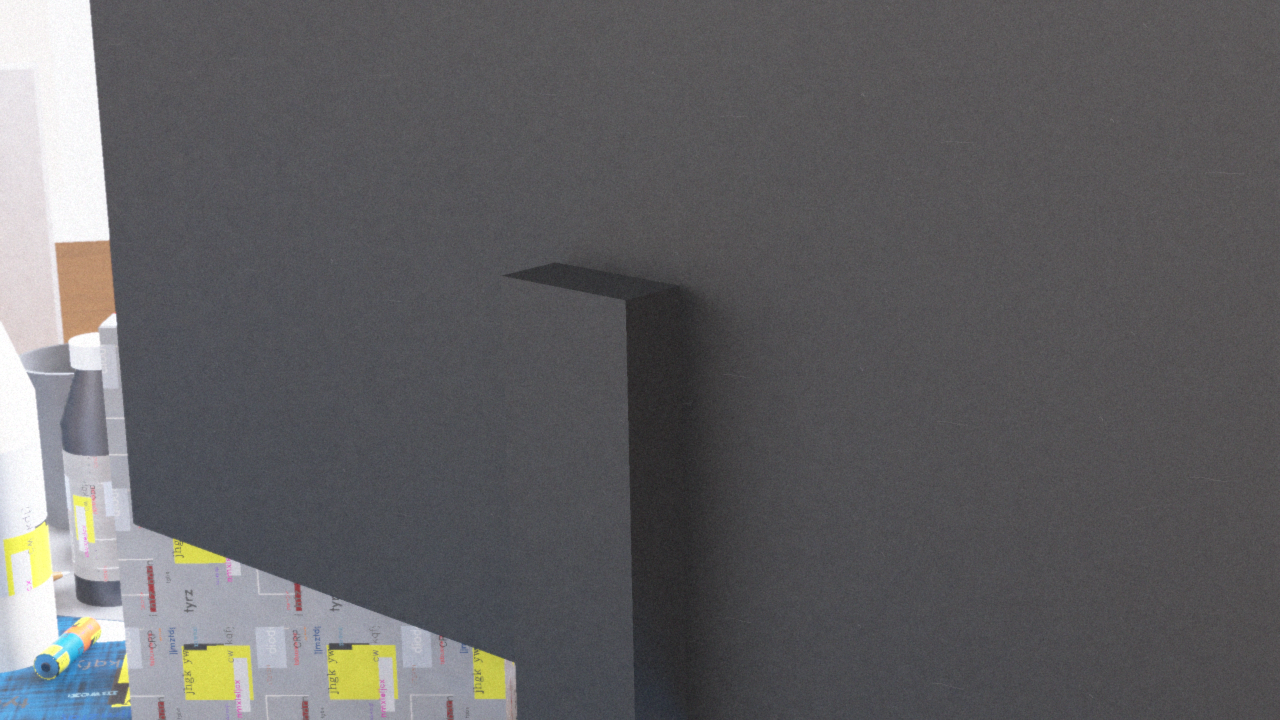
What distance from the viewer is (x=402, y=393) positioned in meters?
0.792

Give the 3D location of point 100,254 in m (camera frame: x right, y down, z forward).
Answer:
(-1.357, -0.265, 5.509)

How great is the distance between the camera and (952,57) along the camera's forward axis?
60.0 cm

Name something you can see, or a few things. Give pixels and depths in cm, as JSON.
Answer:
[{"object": "battery", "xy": [67, 648], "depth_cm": 111.1}]

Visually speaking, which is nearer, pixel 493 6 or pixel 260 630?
pixel 493 6

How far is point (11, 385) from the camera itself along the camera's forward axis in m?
1.090

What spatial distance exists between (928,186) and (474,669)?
0.452 metres

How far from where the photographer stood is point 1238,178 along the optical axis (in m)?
0.548

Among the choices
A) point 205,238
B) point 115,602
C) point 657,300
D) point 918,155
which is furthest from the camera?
point 115,602

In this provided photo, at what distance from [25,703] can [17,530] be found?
0.088 meters

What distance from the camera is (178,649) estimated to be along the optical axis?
99.6cm

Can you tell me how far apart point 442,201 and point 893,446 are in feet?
0.654

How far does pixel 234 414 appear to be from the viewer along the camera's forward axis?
86.6cm

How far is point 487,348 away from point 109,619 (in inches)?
19.84

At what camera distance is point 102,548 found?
1.187 meters

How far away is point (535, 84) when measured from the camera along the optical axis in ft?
2.338

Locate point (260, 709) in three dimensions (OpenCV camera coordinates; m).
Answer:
(-0.174, 0.160, 1.002)
